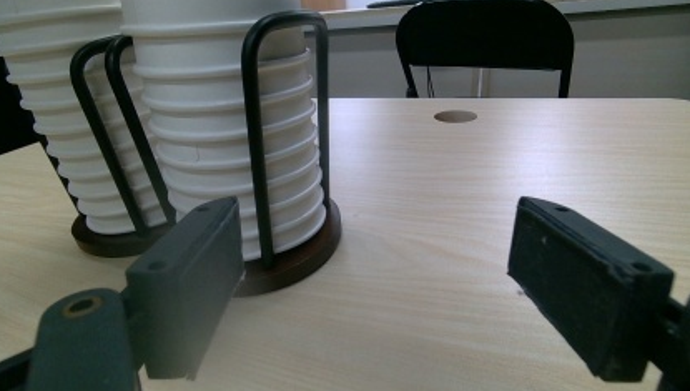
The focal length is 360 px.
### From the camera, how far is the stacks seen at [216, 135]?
16.0 cm

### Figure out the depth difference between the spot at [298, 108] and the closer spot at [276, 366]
2.3 cm

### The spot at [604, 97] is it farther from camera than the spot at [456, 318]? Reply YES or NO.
YES

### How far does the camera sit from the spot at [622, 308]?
6.4 cm

